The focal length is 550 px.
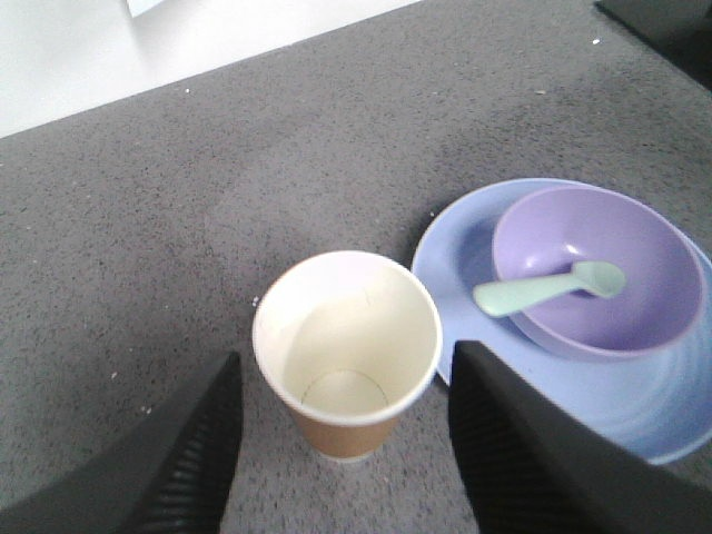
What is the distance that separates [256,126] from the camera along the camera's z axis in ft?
1.680

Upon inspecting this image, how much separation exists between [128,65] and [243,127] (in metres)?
0.127

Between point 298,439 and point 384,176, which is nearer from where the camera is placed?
point 298,439

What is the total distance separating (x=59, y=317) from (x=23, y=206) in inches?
4.75

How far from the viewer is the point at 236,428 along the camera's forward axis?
0.113 metres

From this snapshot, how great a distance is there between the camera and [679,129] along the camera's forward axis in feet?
1.618

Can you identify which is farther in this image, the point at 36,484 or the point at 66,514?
the point at 36,484

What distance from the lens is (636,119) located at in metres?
0.502

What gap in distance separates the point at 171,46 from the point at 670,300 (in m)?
0.474

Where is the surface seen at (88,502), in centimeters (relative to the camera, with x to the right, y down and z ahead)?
(-2.9, 3.0, 6.5)

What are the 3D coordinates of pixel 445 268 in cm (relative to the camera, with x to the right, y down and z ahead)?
(7.7, 1.8, 40.3)

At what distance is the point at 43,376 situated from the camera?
378mm

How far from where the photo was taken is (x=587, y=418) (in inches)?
13.51

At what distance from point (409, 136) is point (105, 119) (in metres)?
0.285

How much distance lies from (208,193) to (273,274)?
0.336 feet

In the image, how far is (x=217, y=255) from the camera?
1.414 feet

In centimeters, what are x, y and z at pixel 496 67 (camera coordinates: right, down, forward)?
(15.6, -17.8, 55.1)

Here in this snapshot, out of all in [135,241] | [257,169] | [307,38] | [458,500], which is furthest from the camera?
[307,38]

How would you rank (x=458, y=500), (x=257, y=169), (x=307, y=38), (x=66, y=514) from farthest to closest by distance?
(x=307, y=38) → (x=257, y=169) → (x=458, y=500) → (x=66, y=514)

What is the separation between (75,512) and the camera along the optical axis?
0.062 m

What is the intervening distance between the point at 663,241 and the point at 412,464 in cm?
22.9

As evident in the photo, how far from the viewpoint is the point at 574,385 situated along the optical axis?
0.358m

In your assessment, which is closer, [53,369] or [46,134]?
[53,369]
